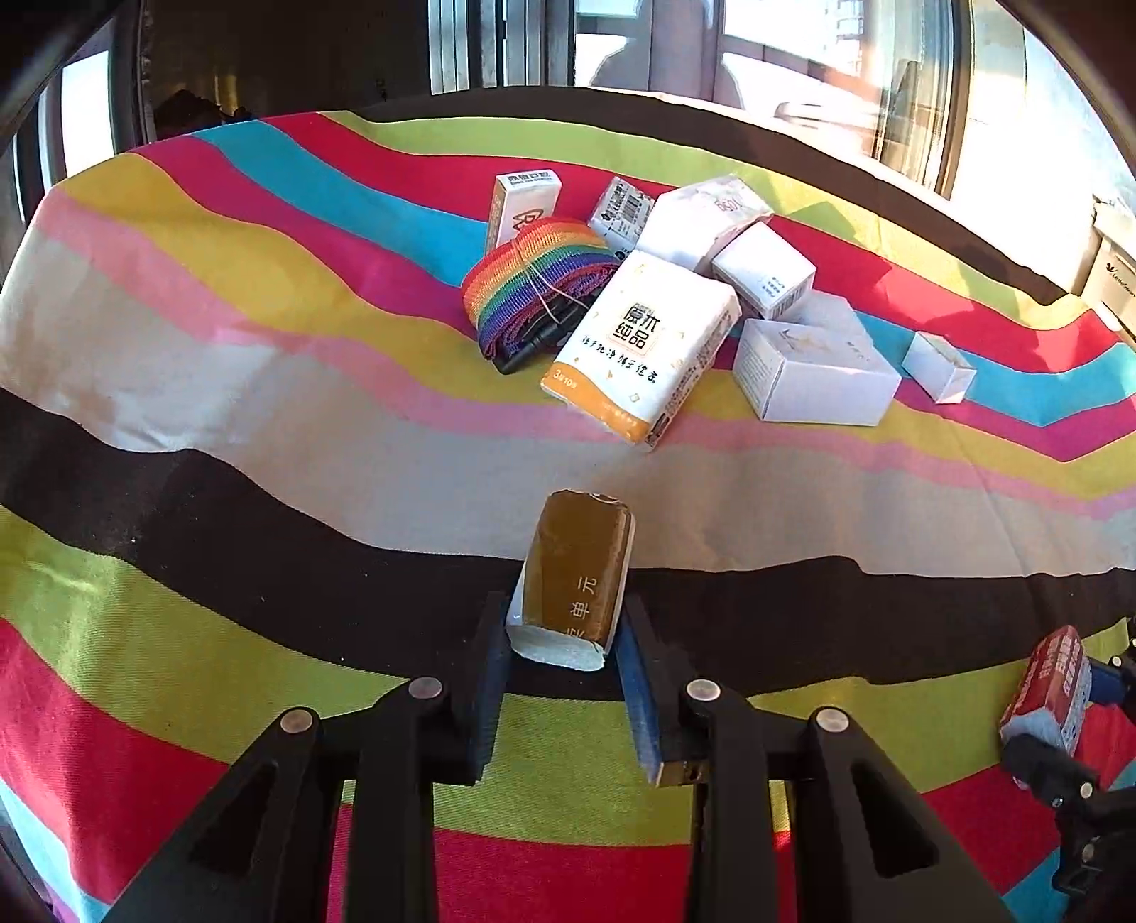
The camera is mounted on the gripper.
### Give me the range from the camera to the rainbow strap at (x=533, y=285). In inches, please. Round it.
That's 7 in.

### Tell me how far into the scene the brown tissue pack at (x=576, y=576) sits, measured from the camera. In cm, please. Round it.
Somewhere near 11 cm.

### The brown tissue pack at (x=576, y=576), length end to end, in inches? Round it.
Probably 2 in.

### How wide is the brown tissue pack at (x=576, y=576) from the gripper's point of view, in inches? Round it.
1 in or so.

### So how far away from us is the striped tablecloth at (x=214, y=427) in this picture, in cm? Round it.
Looks like 11 cm.

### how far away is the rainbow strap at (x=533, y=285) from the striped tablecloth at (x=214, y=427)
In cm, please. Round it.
approx 14 cm

